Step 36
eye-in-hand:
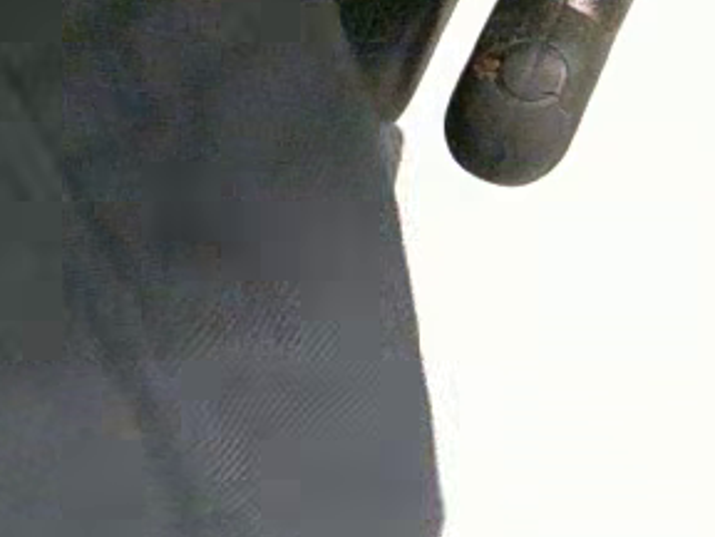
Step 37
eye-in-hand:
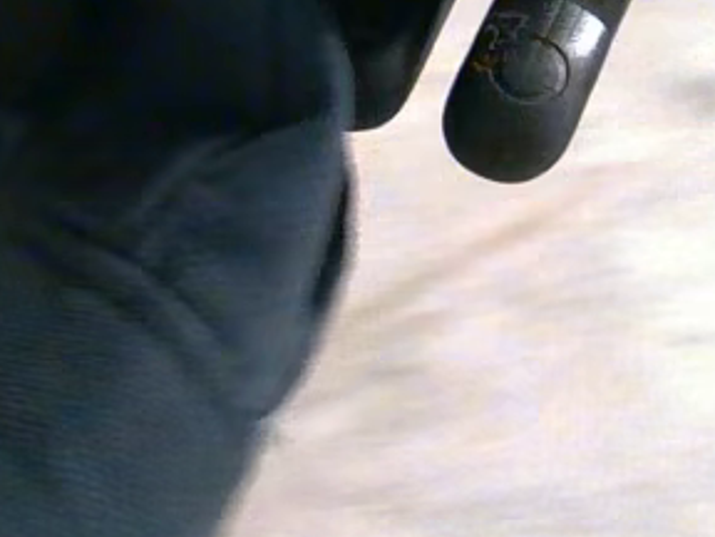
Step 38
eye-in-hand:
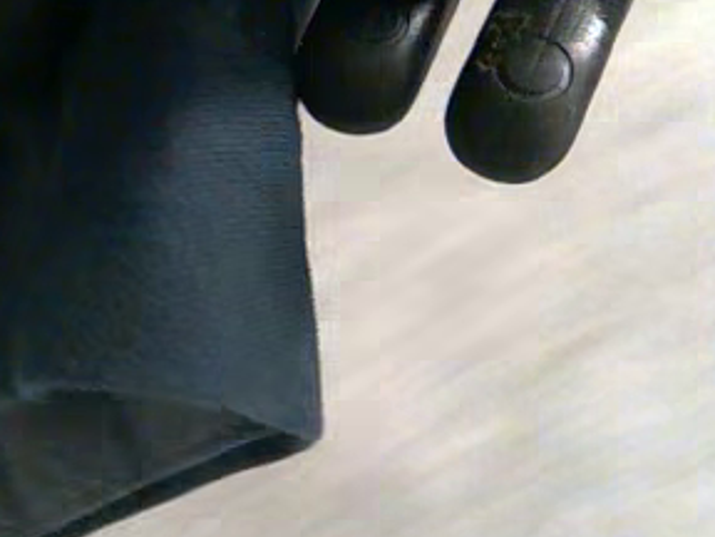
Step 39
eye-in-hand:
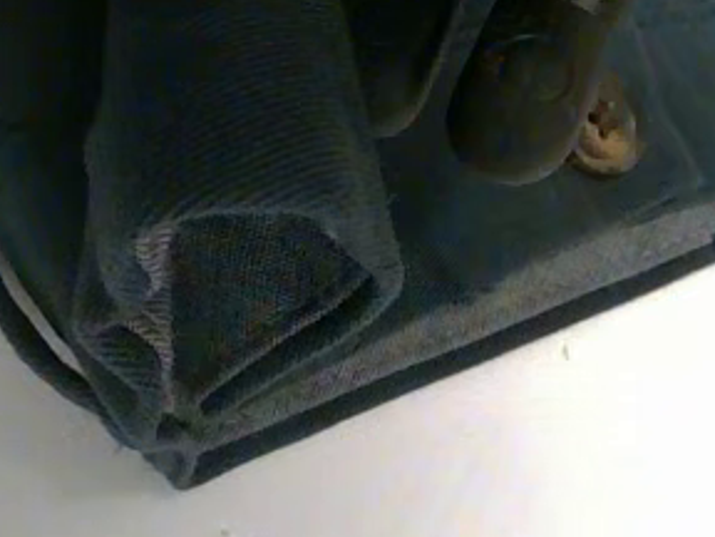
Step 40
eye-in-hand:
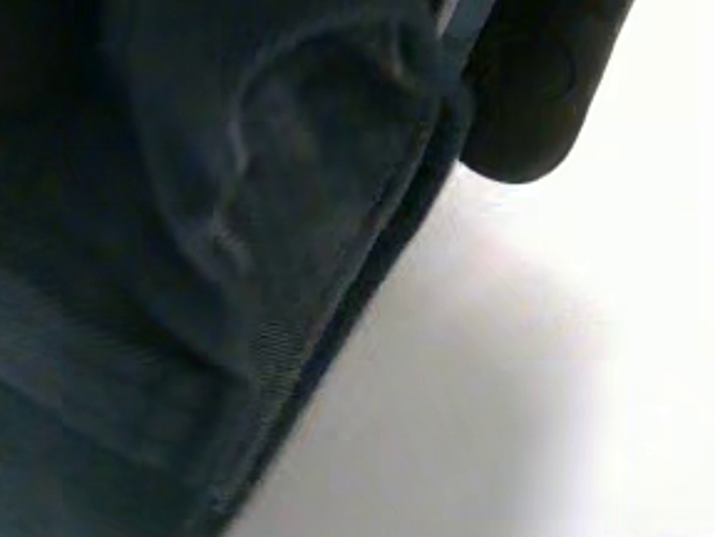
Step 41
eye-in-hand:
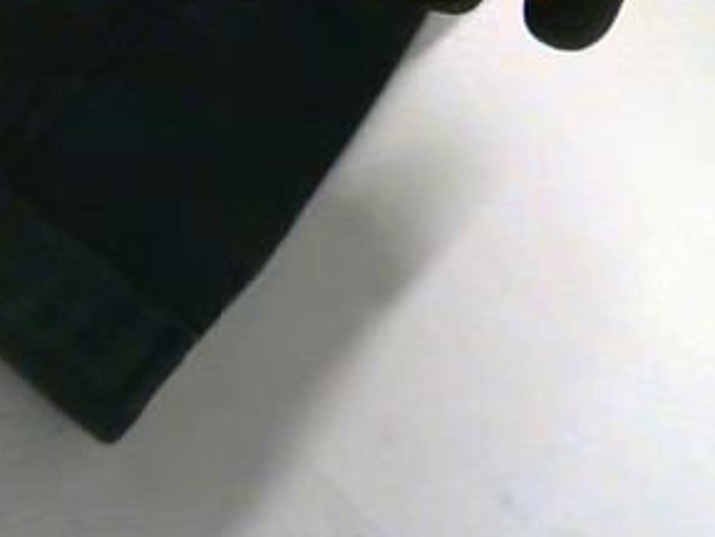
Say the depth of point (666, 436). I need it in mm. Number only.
231

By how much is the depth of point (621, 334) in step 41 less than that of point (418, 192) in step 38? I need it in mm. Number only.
364

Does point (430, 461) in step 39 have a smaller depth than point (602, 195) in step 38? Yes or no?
Yes

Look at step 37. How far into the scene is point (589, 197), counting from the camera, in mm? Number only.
762

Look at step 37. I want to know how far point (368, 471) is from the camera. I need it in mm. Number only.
635

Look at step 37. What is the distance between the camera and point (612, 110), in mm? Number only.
804

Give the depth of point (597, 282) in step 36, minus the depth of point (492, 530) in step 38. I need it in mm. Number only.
139

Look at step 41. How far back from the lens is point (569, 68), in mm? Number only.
313

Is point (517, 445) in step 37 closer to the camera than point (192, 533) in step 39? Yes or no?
No

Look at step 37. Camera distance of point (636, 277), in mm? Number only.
738

